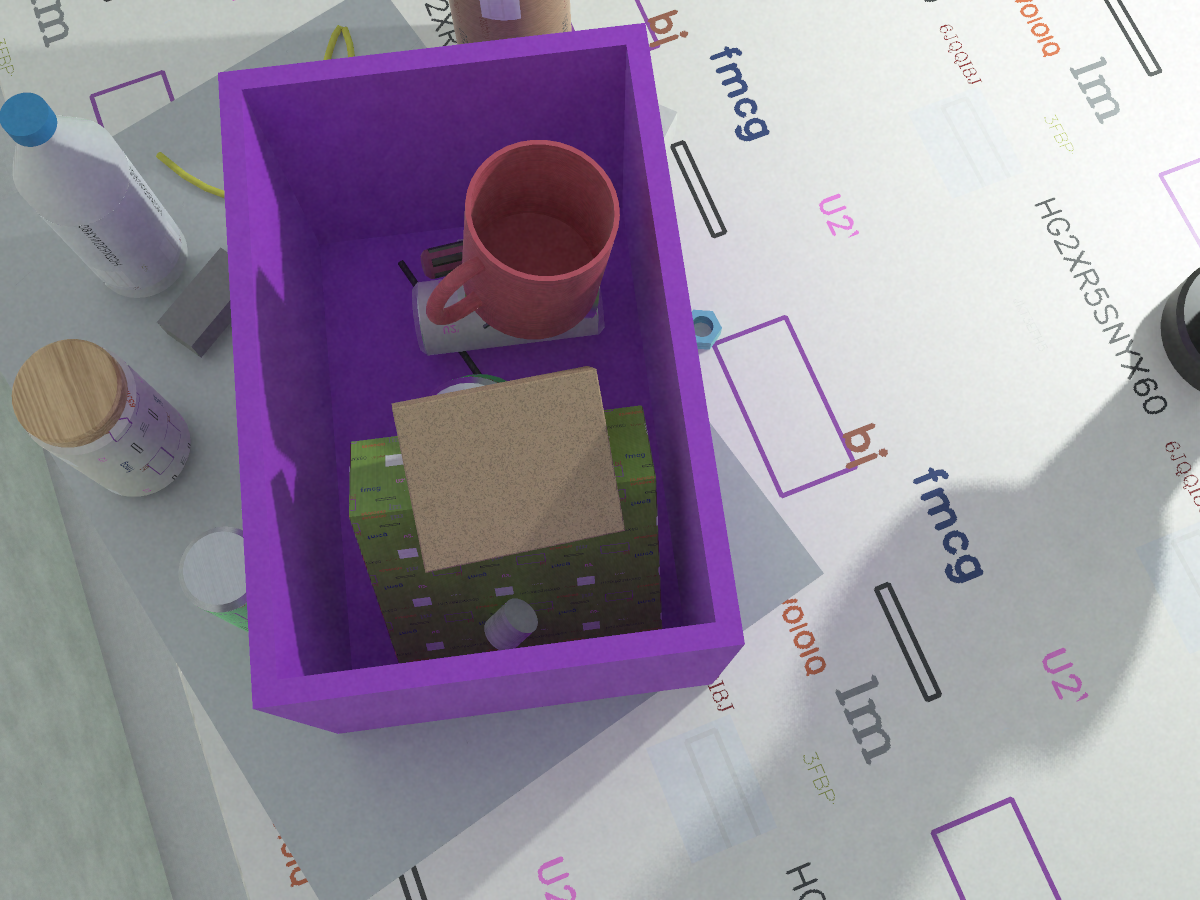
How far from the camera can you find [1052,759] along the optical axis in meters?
0.873

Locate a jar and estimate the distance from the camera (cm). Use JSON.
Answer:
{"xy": [100, 417], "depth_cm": 79.8}

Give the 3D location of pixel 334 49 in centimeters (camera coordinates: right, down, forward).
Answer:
(-21.3, -32.1, 102.6)

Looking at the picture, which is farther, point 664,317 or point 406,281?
point 406,281

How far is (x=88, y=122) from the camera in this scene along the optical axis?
0.837 metres

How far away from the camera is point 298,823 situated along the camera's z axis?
2.833 feet

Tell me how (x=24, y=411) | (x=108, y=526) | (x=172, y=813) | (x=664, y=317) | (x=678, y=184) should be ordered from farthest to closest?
(x=172, y=813) → (x=678, y=184) → (x=108, y=526) → (x=24, y=411) → (x=664, y=317)

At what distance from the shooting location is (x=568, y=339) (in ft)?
3.130

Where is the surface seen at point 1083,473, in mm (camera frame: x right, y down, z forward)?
(351, 17, 928)

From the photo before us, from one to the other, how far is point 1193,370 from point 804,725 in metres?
0.383

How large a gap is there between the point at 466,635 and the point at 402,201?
319 mm

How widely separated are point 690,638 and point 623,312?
35.0 cm

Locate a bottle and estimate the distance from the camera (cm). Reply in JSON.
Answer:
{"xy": [93, 198], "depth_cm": 83.1}

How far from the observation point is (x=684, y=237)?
980mm

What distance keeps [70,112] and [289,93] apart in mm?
332

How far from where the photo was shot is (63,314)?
37.98 inches

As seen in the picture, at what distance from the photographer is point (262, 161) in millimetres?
803

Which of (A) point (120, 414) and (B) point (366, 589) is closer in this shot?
(A) point (120, 414)

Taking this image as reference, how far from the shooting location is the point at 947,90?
1013 millimetres
